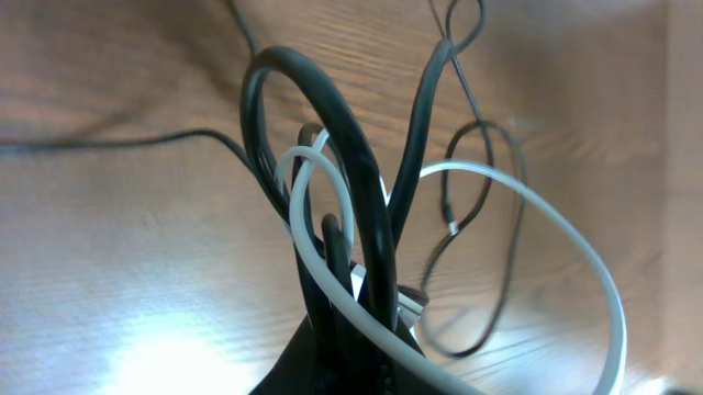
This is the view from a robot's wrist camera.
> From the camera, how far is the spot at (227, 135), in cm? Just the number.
27.1
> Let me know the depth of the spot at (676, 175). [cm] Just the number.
73.1
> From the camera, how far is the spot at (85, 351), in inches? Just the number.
8.9
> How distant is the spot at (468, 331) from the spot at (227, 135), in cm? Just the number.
34.8
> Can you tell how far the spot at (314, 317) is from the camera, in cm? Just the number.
8.1
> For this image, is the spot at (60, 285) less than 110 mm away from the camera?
Nope
